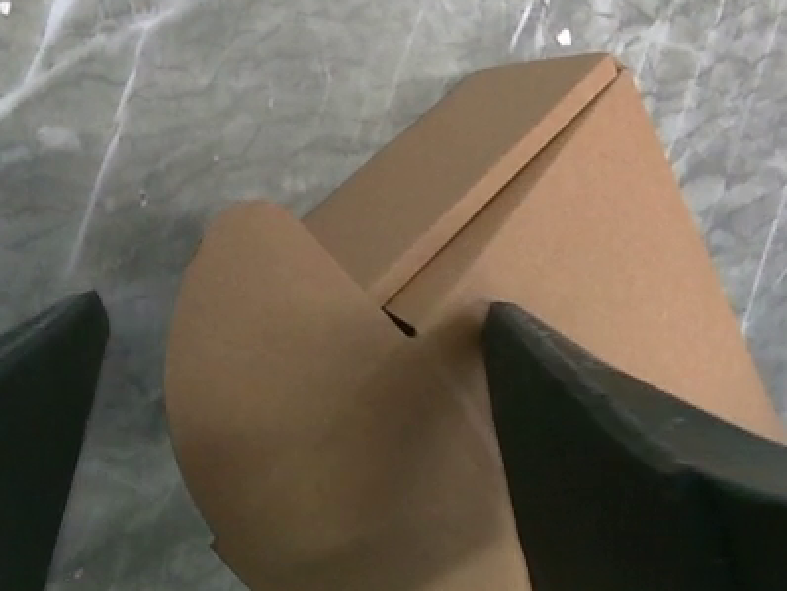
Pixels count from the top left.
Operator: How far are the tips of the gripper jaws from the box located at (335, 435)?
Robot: About 2.4 centimetres.
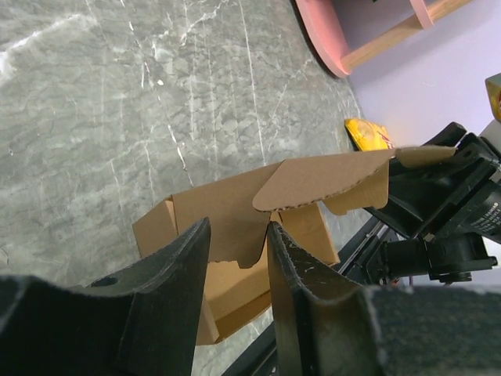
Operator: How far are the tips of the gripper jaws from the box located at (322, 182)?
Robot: About 4.6 centimetres.
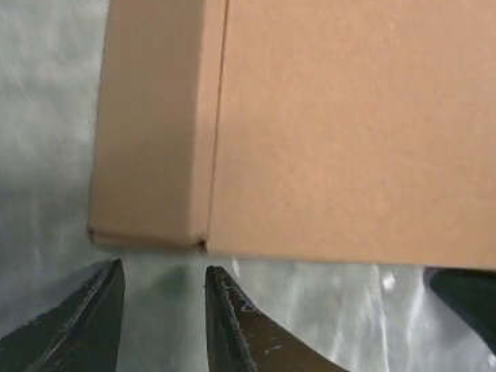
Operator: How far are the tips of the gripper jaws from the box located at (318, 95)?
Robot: About 6.5 centimetres.
